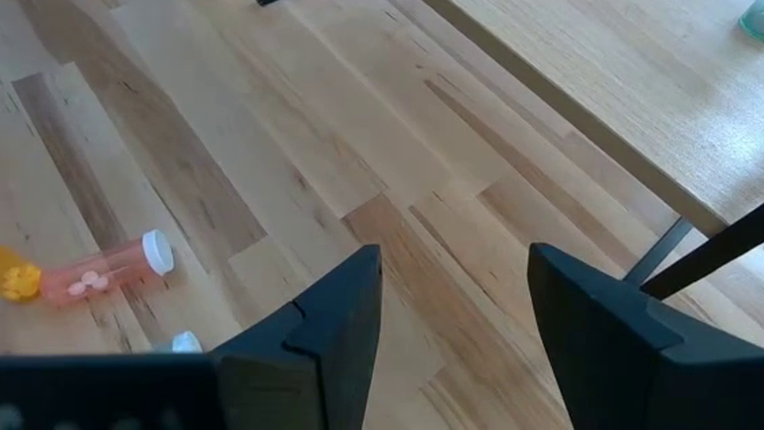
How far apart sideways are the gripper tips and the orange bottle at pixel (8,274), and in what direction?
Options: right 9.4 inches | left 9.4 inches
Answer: left 9.4 inches
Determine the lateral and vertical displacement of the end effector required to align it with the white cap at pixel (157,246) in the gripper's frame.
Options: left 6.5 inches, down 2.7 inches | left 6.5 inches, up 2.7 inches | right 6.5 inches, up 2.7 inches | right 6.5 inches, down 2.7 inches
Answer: left 6.5 inches, down 2.7 inches
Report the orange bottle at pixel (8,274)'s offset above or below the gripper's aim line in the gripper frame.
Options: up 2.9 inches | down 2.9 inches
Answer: down 2.9 inches
